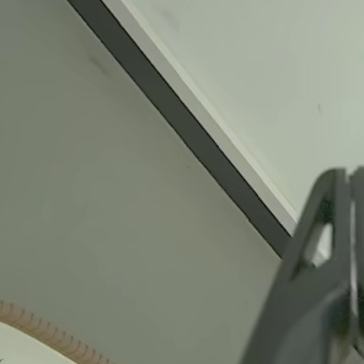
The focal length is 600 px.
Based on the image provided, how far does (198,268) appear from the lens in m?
0.78

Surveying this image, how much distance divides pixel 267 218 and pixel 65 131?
1.020 ft

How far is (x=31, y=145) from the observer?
0.67 meters

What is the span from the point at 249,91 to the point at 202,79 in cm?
6.2

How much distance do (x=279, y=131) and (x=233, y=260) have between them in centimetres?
19.0

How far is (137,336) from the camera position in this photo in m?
0.68

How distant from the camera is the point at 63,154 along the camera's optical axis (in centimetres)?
69.4

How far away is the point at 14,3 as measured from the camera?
0.71 m

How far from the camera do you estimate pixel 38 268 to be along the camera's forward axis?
2.054ft

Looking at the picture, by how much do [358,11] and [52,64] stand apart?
1.153ft

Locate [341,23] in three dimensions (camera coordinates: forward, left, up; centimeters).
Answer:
(65.5, -17.9, 18.0)

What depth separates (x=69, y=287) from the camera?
2.105 feet

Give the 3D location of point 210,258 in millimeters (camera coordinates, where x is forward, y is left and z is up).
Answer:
(805, -41, -100)

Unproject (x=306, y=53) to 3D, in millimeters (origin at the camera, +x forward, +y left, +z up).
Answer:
(694, -146, 153)

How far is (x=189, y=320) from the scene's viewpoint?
739 millimetres

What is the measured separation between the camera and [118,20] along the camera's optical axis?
2.455ft
